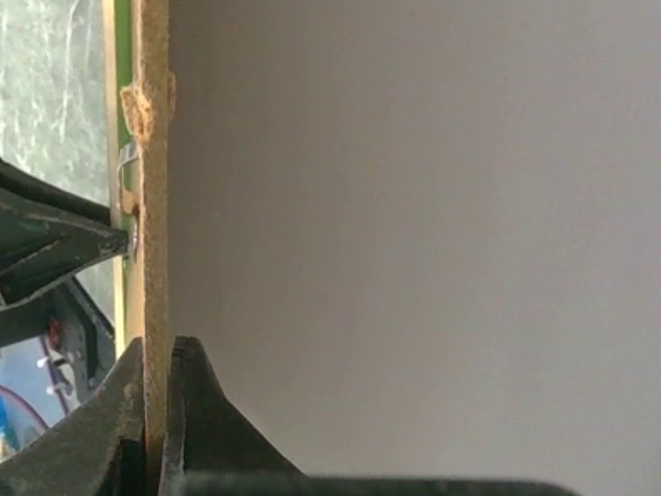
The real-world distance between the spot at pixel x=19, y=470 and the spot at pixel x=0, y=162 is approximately 14.0 inches.
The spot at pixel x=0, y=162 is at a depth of 15.2 inches.
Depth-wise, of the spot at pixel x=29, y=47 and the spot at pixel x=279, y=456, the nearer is the spot at pixel x=279, y=456.
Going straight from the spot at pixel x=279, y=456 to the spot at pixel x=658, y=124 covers 5.5 inches.
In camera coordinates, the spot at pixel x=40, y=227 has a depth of 14.8 inches.
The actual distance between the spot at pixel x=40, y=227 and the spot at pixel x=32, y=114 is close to 8.7 inches.
